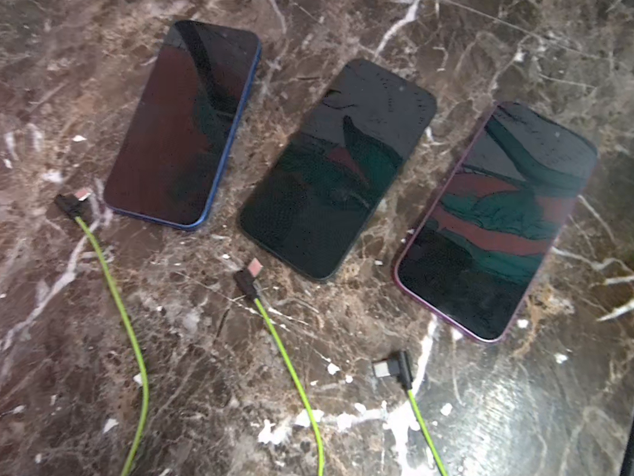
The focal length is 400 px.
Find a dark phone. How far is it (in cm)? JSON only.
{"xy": [162, 181], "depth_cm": 26.1}
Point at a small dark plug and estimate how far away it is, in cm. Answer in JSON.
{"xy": [397, 365], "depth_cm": 22.8}
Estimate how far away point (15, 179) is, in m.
0.273
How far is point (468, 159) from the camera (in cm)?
26.4
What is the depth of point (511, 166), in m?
0.261
